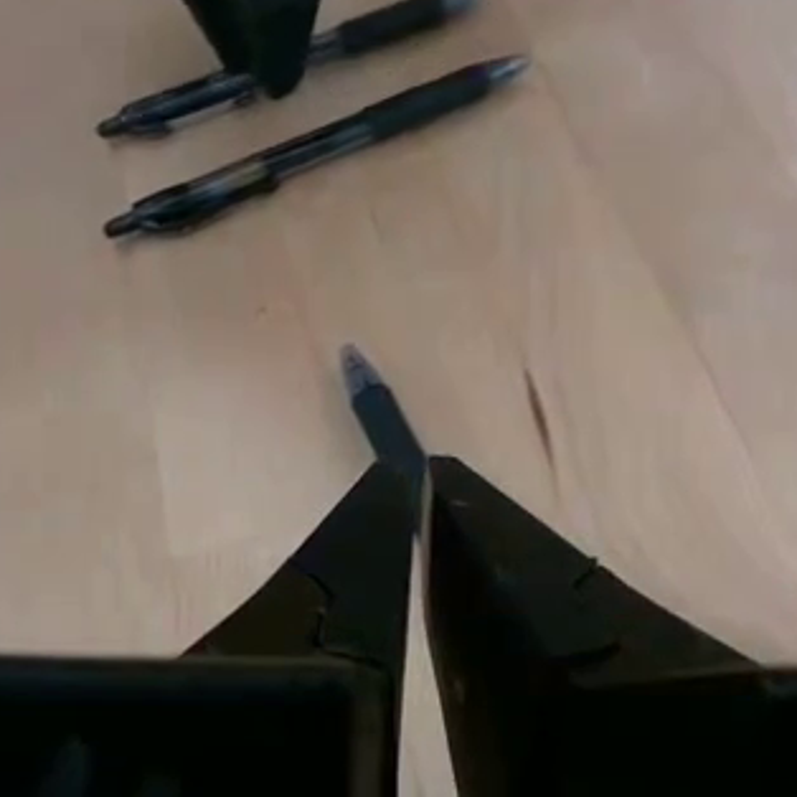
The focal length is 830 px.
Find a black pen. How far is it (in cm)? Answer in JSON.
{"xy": [191, 201], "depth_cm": 25.3}
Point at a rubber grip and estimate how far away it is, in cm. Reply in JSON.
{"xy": [417, 13], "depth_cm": 28.0}
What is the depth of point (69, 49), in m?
0.312
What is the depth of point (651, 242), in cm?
22.4
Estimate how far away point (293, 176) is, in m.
0.259
